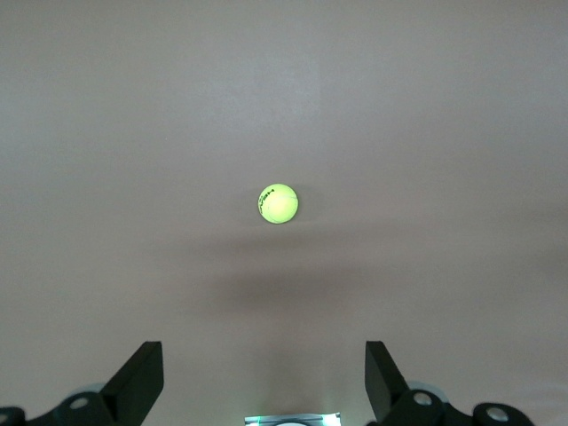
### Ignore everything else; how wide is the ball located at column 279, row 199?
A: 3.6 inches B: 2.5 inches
B

